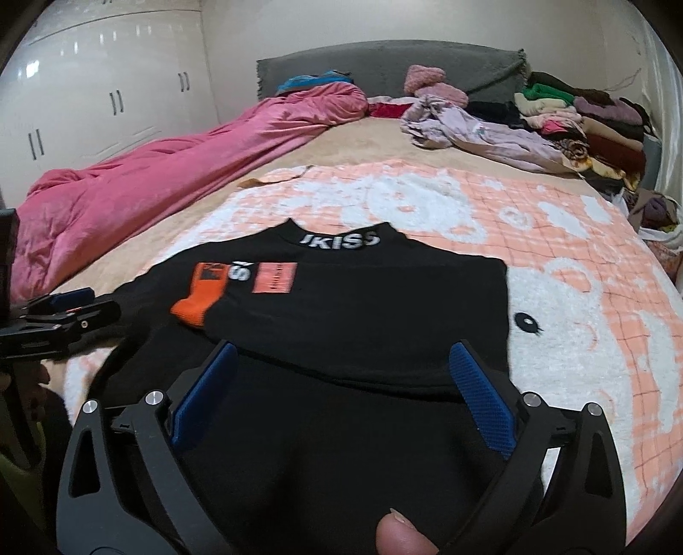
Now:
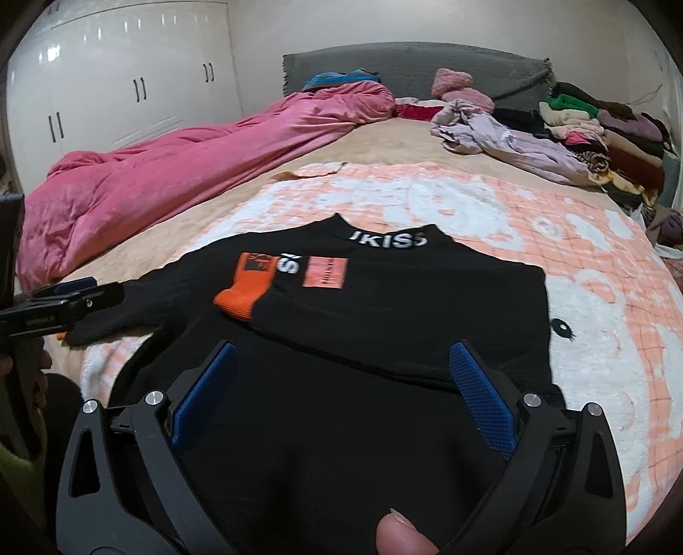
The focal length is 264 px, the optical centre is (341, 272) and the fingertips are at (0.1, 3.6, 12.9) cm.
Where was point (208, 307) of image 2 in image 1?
[167, 317]
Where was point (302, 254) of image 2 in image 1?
[253, 260]
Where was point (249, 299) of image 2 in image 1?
[202, 307]
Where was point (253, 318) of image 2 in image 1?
[206, 326]
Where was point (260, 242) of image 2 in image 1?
[217, 251]
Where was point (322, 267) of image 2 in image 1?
[272, 272]
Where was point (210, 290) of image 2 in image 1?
[169, 300]
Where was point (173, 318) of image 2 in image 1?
[137, 328]
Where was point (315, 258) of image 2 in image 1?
[265, 264]
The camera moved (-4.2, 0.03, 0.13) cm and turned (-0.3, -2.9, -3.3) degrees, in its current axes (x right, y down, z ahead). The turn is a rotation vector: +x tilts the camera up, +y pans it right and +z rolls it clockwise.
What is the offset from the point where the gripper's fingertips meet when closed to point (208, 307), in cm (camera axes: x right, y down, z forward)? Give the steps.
Match in image 1: (167, 317)
Lens distortion: too large to triangulate
Estimated depth ~ 25.6 cm
Right of the camera ~ -14.3 cm
Down from the camera ~ 3.8 cm
Offset = (right, down, depth) - fingertips = (-14.3, 3.8, 25.6) - (0.1, 3.6, 12.9) = (-14.4, 0.2, 12.7) cm
Between the fingers? no
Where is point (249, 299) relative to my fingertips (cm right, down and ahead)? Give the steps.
Match in image 1: (202, 307)
Lens distortion: too large to triangulate
Estimated depth ~ 25.2 cm
Right of the camera ~ -9.2 cm
Down from the camera ~ 2.7 cm
Offset = (right, down, depth) - fingertips = (-9.2, 2.7, 25.2) - (0.1, 3.6, 12.9) = (-9.3, -0.9, 12.3) cm
Between the fingers? no
